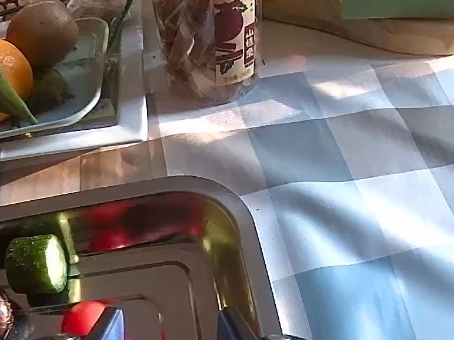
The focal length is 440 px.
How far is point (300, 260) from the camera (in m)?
0.249
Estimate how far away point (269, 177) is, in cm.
28.9
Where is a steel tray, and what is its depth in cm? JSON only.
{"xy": [190, 260], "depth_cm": 25.7}
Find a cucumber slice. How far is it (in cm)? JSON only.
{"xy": [36, 260], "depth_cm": 23.7}
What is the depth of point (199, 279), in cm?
25.1
